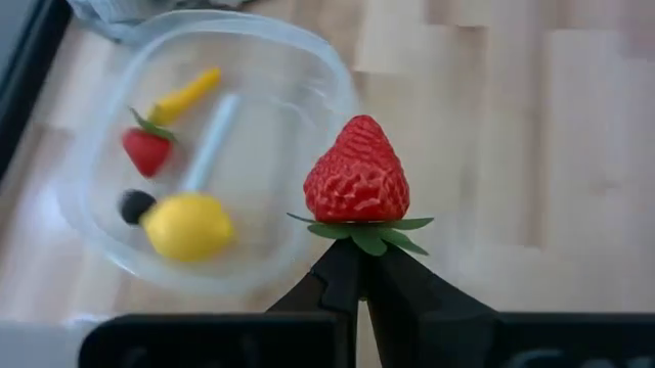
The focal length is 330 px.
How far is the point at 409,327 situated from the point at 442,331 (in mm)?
14

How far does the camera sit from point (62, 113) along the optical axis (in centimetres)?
29.1

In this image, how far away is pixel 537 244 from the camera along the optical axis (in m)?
0.23

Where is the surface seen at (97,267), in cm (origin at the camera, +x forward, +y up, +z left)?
(26.2, -6.4, 18.6)

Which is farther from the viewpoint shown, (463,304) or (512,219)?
(512,219)

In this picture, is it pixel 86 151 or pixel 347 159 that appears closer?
pixel 347 159

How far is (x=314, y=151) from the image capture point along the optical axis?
240 millimetres

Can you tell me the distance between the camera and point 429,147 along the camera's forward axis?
0.25 meters

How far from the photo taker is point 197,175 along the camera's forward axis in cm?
25.0

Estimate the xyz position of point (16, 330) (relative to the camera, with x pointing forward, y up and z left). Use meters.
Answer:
(0.258, -0.113, 0.246)

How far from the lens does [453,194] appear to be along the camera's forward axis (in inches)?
9.40

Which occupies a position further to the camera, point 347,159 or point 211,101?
point 211,101

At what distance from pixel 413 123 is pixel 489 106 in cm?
5.9

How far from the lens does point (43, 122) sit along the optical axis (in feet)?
0.95

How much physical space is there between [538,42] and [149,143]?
31.0 centimetres

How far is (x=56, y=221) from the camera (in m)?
0.28

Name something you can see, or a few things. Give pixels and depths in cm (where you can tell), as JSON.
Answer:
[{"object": "dark berry", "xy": [134, 205], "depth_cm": 22.6}, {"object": "small strawberry", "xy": [146, 149], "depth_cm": 23.5}, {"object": "clear tupperware", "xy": [308, 61]}, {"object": "yellow lemon", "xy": [186, 227], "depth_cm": 21.4}, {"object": "yellow-orange stick", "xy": [186, 94], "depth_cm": 25.2}, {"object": "red toy strawberry", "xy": [357, 184], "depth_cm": 10.5}]

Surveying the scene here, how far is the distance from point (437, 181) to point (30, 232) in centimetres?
33.8
